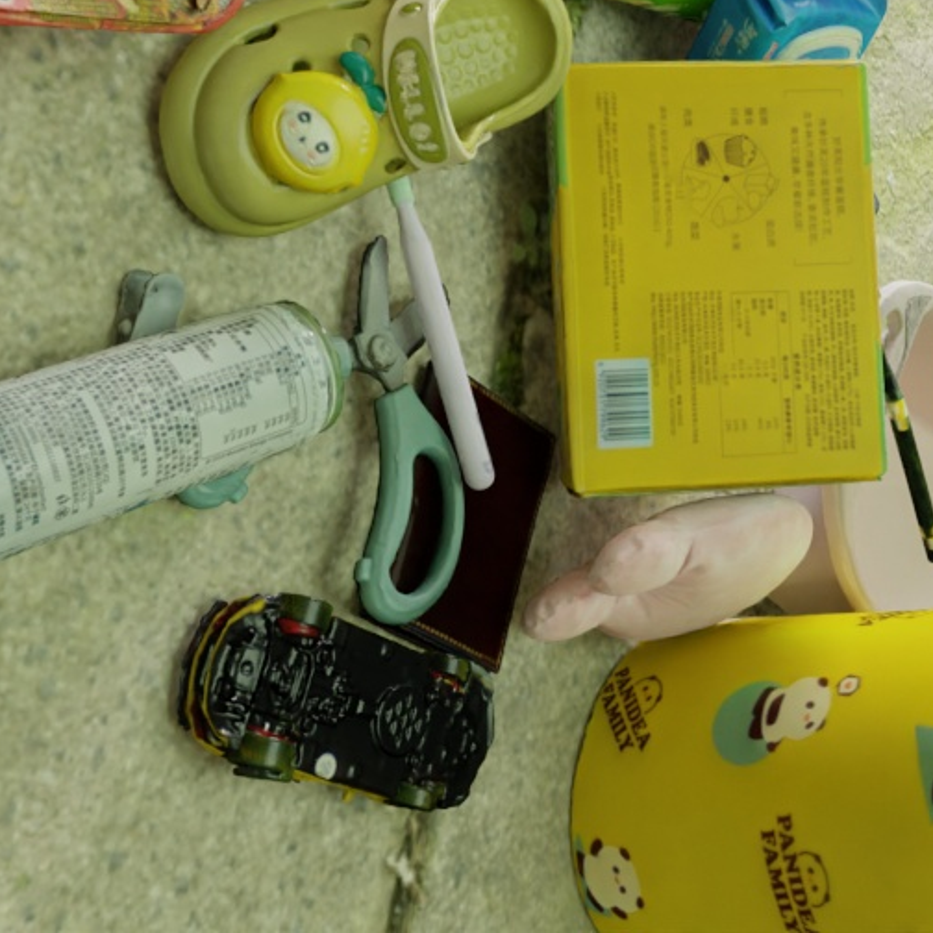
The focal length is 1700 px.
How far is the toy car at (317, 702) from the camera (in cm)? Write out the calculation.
Edges: (183, 668), (491, 730)
True size ≈ 13.0 cm
Size in pixels = √((491 - 183)² + (730 - 668)²) = 314 px
Depth = focal length × true size / size in pixels = 1700 × 13.0 / 314 = 70.4 cm
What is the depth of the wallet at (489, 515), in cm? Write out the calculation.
Edges: (485, 388), (422, 645)
True size ≈ 12.3 cm
Size in pixels = √((485 - 422)² + (645 - 388)²) = 265 px
Depth = focal length × true size / size in pixels = 1700 × 12.3 / 265 = 78.9 cm
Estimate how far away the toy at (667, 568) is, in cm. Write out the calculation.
Edges: (521, 623), (812, 525)
True size ≈ 15.0 cm
Size in pixels = √((812 - 521)² + (623 - 525)²) = 307 px
Depth = focal length × true size / size in pixels = 1700 × 15.0 / 307 = 83.1 cm
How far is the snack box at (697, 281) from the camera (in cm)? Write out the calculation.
Edges: (716, 62), (716, 491)
True size ≈ 21.3 cm
Size in pixels = 491 - 62 = 429 px
Depth = focal length × true size / size in pixels = 1700 × 21.3 / 429 = 84.4 cm
